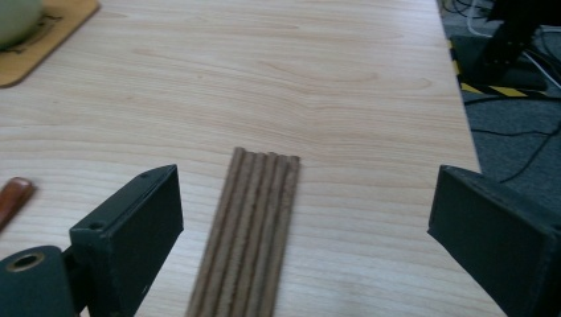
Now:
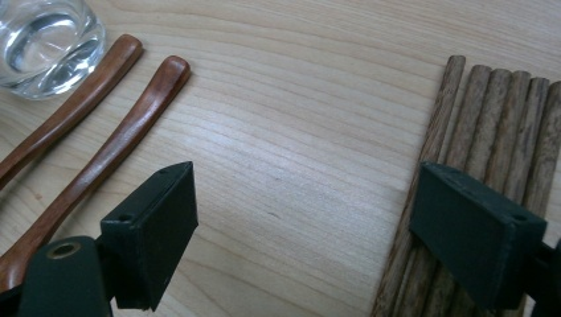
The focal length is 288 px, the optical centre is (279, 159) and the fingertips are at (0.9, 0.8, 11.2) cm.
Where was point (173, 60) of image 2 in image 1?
[17, 180]
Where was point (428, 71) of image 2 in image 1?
[221, 160]
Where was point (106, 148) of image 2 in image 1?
out of view
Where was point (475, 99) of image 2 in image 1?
[244, 175]
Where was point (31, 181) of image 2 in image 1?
out of view
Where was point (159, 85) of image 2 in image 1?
[1, 204]
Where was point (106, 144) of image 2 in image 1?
out of view
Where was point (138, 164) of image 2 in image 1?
out of view
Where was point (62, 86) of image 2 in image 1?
out of view
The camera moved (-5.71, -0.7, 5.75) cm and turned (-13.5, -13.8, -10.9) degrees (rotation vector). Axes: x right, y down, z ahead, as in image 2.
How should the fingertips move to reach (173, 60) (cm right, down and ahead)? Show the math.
Same point in image 1: (17, 180)
Lens distortion: small
Corrected for the turn = (17, 180) rotated by (13.5, 13.8, 10.9) degrees = (124, 76)
Shift in x = 124 − 173 = -49 px
Pixels from centre = 124 − 279 = -155 px
Depth = (focal length × move right − pixels from centre × move ahead) / shift = (288 × (-5.71) − (-155) × 5.75) / (-49) = (-1644.48 − (-891.25)) / (-49) = -753.23 / (-49) = 15.4 cm
Right of the camera = (x − centre x) × depth / focal length = (173 − 279) × 15.4 / 288 = -5.7 cm
Down from the camera = (y − centre y) × depth / focal length = (60 − 159) × 15.4 / 288 = -5.3 cm
Offset = (right, down, depth) − fingertips = (-5.7, -5.3, 15.4) − (0.9, 0.8, 11.2) = (-6.6, -6.1, 4.2) cm
Between the fingers? no
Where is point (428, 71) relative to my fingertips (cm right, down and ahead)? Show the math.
Same point in image 1: (221, 160)
Lens distortion: small
Corrected for the turn = (221, 160) rotated by (13.5, 13.8, 10.9) degrees = (298, 87)
Shift in x = 298 − 428 = -130 px
Pixels from centre = 298 − 279 = 19 px
Depth = (focal length × move right − pixels from centre × move ahead) / shift = (288 × (-5.71) − 19 × 5.75) / (-130) = (-1644.48 − 109.25) / (-130) = -1753.73 / (-130) = 13.5 cm
Right of the camera = (x − centre x) × depth / focal length = (428 − 279) × 13.5 / 288 = 7.0 cm
Down from the camera = (y − centre y) × depth / focal length = (71 − 159) × 13.5 / 288 = -4.1 cm
Offset = (right, down, depth) − fingertips = (7.0, -4.1, 13.5) − (0.9, 0.8, 11.2) = (6.1, -4.9, 2.3) cm
Between the fingers? no
